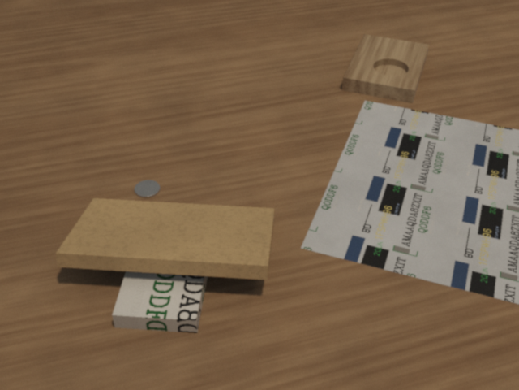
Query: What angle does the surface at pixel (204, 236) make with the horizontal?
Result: 15°
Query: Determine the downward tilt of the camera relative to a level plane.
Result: 41°
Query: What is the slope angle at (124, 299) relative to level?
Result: 0°
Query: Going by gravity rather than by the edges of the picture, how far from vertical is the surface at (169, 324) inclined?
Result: 0°
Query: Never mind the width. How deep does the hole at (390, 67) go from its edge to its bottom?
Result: 0.7 cm
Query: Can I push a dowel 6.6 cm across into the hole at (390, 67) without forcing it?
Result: Nope
